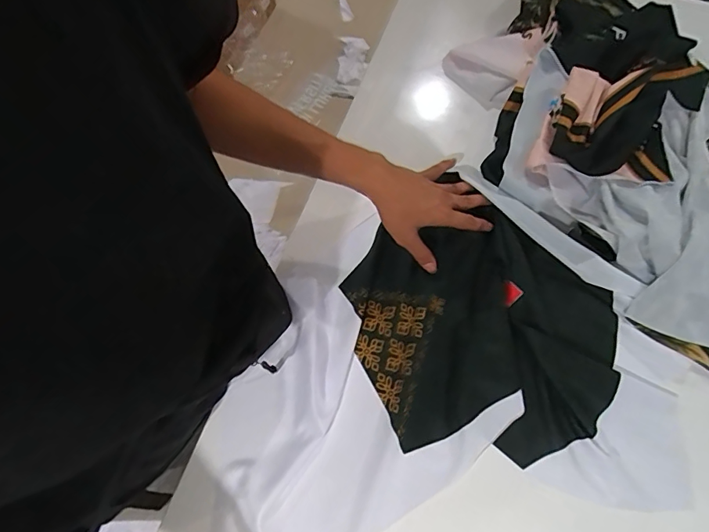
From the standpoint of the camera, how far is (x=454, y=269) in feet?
1.87

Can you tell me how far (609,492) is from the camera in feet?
1.59

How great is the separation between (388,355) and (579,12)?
1.926 feet

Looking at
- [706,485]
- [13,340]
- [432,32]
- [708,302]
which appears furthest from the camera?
[432,32]

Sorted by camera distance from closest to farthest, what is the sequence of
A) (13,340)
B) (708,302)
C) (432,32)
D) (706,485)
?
(13,340) → (706,485) → (708,302) → (432,32)

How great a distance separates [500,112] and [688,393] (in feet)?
1.43

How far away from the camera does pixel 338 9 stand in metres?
1.98

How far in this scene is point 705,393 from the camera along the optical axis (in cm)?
51.5

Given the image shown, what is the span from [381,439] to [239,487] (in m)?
0.16

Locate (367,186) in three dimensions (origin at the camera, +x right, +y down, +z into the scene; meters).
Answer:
(0.016, -0.089, 0.511)

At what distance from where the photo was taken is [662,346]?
0.54 metres

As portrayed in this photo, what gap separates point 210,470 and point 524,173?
1.715 ft

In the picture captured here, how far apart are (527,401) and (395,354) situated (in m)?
0.16

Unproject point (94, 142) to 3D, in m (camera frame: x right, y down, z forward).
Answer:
(-0.201, -0.096, 0.363)

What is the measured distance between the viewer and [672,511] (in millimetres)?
475

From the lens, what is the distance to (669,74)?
62.0 centimetres

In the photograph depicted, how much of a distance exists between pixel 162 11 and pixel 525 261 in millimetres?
462

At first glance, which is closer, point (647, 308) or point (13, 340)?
point (13, 340)

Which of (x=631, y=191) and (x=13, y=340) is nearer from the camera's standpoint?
(x=13, y=340)

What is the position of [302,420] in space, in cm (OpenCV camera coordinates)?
(-5.9, 17.6, 52.3)

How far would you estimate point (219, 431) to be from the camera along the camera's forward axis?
1.745 ft

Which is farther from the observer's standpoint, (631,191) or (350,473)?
(631,191)

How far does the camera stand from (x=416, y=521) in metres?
0.50
